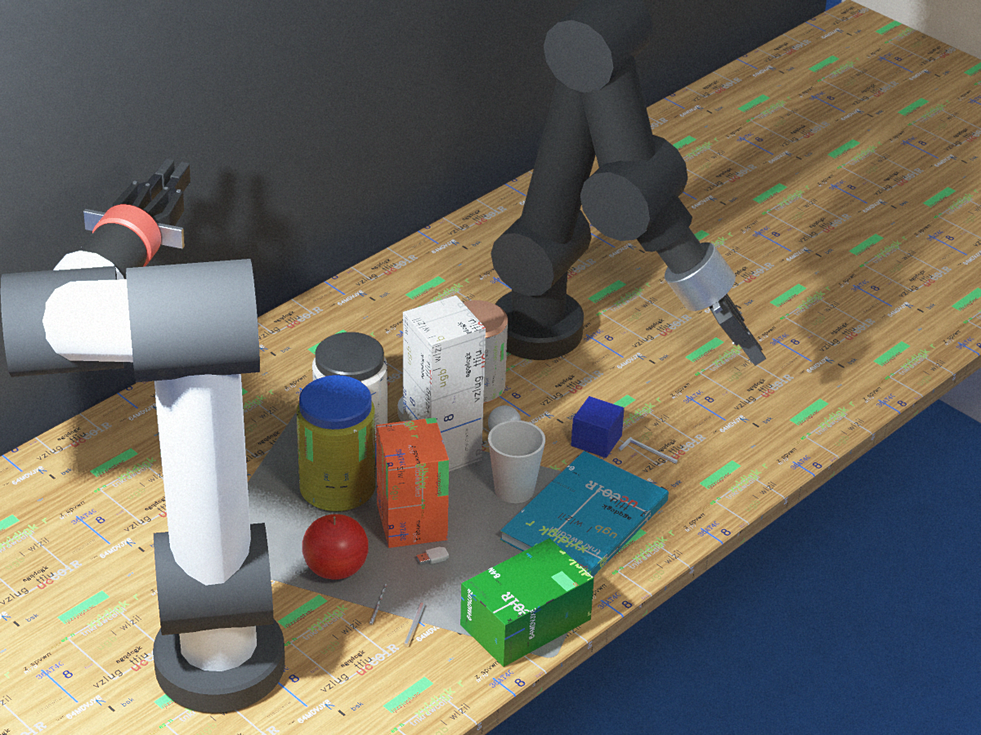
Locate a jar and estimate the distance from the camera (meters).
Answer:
(336, 443), 2.374 meters

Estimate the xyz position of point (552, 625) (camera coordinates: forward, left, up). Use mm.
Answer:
(2280, -66, -277)

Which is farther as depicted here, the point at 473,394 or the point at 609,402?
the point at 609,402

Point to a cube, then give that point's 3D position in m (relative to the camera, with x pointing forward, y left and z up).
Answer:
(597, 426), at (2.508, -0.126, -0.070)

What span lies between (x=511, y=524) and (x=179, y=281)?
25.18 inches

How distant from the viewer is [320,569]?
7.639ft

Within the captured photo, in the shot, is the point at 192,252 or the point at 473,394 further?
the point at 192,252

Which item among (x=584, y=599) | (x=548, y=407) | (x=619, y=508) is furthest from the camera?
(x=548, y=407)

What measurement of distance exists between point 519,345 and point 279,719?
657mm

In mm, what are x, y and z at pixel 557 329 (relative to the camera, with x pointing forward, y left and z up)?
(2668, -85, 48)

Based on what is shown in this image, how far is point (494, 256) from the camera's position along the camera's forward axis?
261.3 centimetres

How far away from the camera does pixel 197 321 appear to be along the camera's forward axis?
1.904 m

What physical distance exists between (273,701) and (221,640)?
0.311 ft

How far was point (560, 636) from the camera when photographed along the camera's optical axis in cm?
230.1

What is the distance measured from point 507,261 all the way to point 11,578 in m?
0.708

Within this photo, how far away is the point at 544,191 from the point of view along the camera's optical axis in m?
2.533

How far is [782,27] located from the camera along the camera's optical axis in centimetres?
342.4

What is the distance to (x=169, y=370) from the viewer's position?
6.312 ft

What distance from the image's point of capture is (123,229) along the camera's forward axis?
7.365 ft
